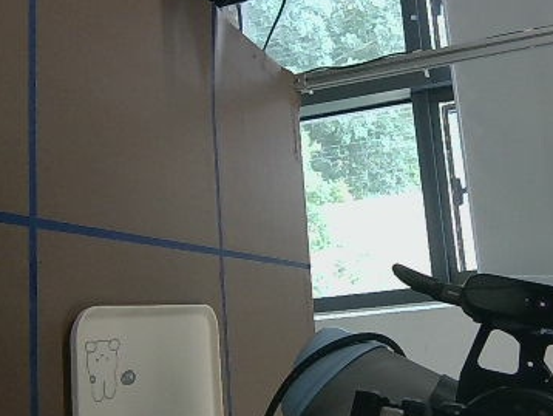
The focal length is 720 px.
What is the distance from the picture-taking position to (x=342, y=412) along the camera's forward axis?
44.4cm

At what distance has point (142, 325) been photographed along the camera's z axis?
867mm

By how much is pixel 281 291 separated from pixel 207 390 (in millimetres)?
328

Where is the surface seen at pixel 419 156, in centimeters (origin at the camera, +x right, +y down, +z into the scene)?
(56.7, -20.3, 280.6)

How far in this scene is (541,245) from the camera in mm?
2387

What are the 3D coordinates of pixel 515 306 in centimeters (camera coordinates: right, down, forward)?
(13.0, 5.4, 37.9)

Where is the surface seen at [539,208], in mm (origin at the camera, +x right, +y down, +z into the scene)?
(907, 0, 2393)

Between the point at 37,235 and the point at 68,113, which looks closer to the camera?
the point at 37,235

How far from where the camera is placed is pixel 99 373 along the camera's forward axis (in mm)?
783

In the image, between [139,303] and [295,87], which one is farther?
[295,87]

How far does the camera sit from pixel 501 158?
245.3cm

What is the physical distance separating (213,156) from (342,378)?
0.67m

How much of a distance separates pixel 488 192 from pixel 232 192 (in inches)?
61.00

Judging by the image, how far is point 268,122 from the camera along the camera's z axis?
1330mm

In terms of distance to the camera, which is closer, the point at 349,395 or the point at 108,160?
the point at 349,395

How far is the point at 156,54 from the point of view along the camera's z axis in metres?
0.98

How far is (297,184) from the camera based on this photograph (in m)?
1.43

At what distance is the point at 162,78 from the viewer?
0.99 m

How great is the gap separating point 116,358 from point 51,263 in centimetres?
13.8

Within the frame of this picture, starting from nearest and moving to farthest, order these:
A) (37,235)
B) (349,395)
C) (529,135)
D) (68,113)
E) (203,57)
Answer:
(349,395)
(37,235)
(68,113)
(203,57)
(529,135)

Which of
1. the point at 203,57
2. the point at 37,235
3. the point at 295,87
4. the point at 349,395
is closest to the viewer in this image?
the point at 349,395

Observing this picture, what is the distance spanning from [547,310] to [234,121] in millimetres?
868

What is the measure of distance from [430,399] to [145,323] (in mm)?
521
